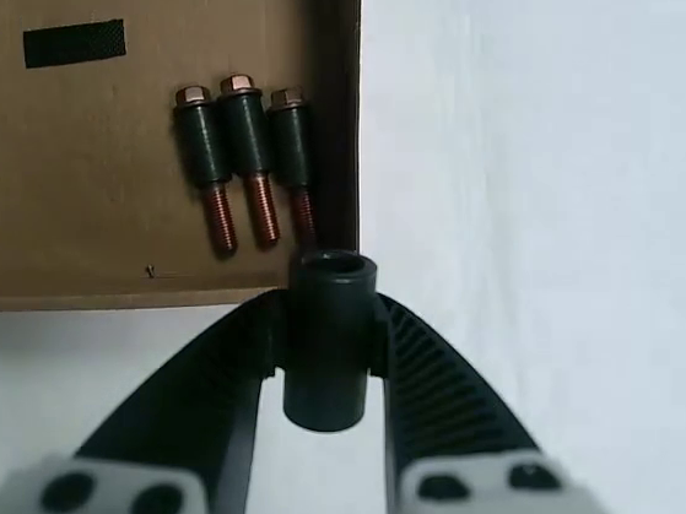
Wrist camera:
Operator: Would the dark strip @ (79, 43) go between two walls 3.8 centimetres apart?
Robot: yes
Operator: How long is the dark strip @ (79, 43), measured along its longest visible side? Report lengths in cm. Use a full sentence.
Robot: The maximum extent of the dark strip @ (79, 43) is roughly 4.8 centimetres.
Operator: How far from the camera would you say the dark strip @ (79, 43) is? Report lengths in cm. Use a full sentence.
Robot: The estimated depth of the dark strip @ (79, 43) from the camera is 25.9 centimetres.
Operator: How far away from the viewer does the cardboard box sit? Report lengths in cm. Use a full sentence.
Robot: The camera is separated from the cardboard box by 25.8 centimetres.
